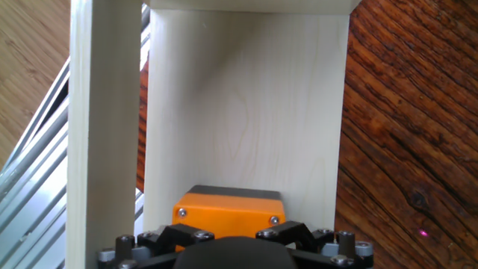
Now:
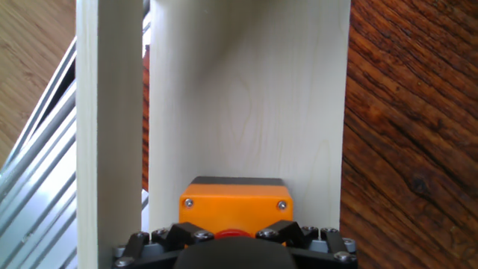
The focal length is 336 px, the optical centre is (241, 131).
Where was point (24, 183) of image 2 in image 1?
[25, 183]
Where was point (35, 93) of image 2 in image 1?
[39, 91]
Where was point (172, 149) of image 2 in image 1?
[168, 159]
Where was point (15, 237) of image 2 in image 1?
[13, 235]
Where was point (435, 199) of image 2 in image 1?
[434, 214]
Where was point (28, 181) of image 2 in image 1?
[28, 181]
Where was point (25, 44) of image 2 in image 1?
[33, 42]
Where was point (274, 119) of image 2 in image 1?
[271, 133]
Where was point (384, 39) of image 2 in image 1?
[387, 51]
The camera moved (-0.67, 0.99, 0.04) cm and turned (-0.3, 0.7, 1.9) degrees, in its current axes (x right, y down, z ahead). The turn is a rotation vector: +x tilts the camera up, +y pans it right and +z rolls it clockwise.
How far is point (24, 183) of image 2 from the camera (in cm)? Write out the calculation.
In image 1: (25, 183)
Lens distortion: small
With the camera's turn undone = (25, 183) rotated by (0.3, -0.7, -1.9) degrees = (21, 189)
Parallax in y = 189 - 183 = 6 px, too small to triangulate
Estimated depth ≈ 58.1 cm
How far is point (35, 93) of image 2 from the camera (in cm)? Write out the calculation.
In image 1: (39, 91)
Lens distortion: small
With the camera's turn undone = (39, 91) rotated by (0.3, -0.7, -1.9) degrees = (32, 96)
Parallax in x = 32 - 35 = -3 px, too small to triangulate
Estimated depth ≈ 147.4 cm
